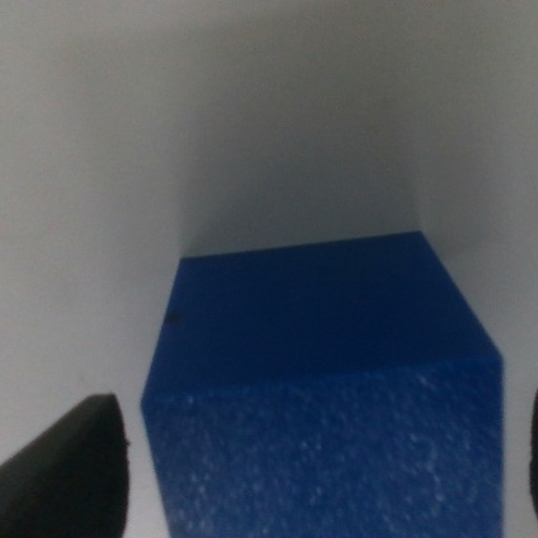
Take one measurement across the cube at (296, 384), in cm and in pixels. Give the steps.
Physical size ≈ 4.6 cm
Endpoints: (147, 384), (501, 384)
Size in pixels = 501 - 147 = 354 px
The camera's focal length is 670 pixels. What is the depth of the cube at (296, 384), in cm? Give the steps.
Depth = focal length × physical size / size in pixels = 670 × 4.6 / 354 = 8.7 cm
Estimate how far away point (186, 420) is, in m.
0.085
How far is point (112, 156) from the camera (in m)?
0.124
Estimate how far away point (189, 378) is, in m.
0.088
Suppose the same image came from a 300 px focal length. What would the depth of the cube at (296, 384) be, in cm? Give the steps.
Depth = focal length × physical size / size in pixels = 300 × 4.6 / 354 = 3.9 cm
